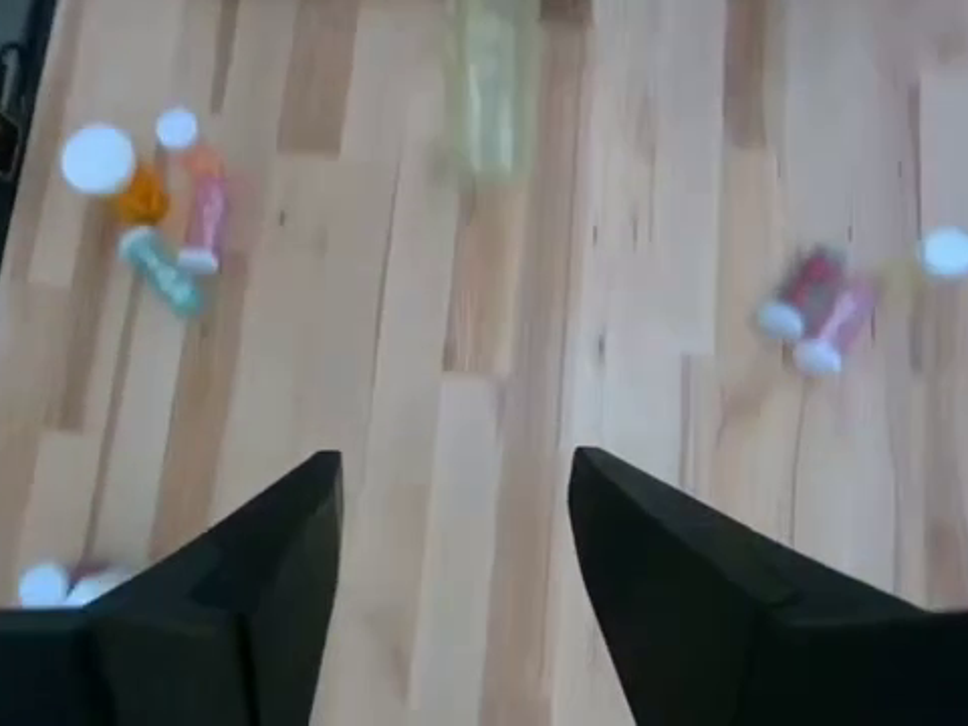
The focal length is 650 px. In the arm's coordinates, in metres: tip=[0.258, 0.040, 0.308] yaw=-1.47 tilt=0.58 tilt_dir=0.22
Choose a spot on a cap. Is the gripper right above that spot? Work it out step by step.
Cap: at (99, 160)
Where the gripper would land: (448, 504)
Gap right in the picture ≈ -0.211 m
Gap up in the picture ≈ 0.203 m
Picture right, in the arm's axes = (cos(yaw), sin(yaw)) = (cos(-1.47), sin(-1.47)) = (0.101, -0.995)
Picture up, in the arm's axes = (-sin(yaw), cos(yaw)) = (0.995, 0.101)
Move = gap right * picture right + gap up * picture up = -0.211 * (0.101, -0.995) + 0.203 * (0.995, 0.101) = (0.181, 0.230) m
Goal = tip + move = (0.258, 0.040) + (0.181, 0.230) = (0.439, 0.270) m
Distance to move = sqrt(0.181^2 + 0.230^2) = 0.293 m
Lined up (within 0.02 m)? 0.293 >= 0.02, so no
